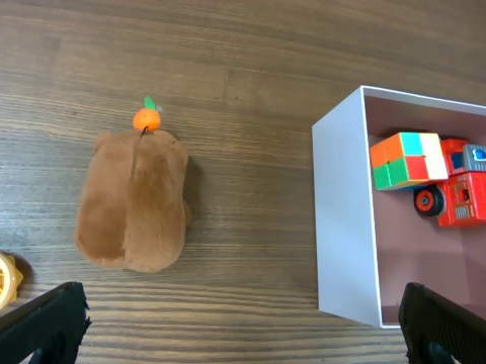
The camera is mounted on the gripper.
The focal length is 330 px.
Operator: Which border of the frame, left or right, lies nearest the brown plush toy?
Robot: left
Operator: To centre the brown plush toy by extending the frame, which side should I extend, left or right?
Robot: left
